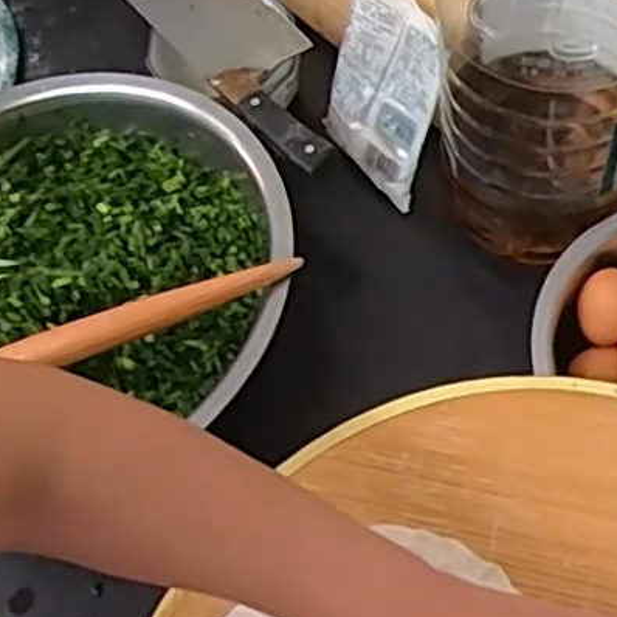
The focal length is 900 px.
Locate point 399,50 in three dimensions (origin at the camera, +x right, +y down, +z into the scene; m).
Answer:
(0.071, -0.203, 0.686)

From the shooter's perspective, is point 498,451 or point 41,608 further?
point 41,608

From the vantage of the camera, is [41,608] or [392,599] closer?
[392,599]

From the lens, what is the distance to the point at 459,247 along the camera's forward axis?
0.765 m

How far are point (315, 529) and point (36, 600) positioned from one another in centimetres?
32.6

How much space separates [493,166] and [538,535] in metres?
0.259

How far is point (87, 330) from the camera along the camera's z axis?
60.5 centimetres

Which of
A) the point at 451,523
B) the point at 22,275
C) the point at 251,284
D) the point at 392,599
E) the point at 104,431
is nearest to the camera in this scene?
the point at 104,431

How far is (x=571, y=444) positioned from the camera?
20.90 inches

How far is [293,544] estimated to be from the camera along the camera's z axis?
0.401 metres

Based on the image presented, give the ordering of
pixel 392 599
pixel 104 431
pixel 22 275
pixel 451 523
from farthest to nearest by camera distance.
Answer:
pixel 22 275, pixel 451 523, pixel 392 599, pixel 104 431

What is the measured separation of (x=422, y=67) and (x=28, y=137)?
1.062 feet

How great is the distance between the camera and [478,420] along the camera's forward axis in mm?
551

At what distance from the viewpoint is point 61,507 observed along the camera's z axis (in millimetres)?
358

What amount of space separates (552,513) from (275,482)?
193 mm

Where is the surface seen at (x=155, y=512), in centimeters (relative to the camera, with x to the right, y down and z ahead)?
(-5.9, 7.9, 37.5)

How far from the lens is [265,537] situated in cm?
39.6

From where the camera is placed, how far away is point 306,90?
2.600 ft

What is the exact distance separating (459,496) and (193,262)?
28.7 cm

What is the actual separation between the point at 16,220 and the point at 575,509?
18.11 inches

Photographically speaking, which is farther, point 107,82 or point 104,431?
point 107,82

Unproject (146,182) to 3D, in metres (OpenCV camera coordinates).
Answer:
(-0.128, -0.102, 0.728)

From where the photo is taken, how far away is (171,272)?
687mm
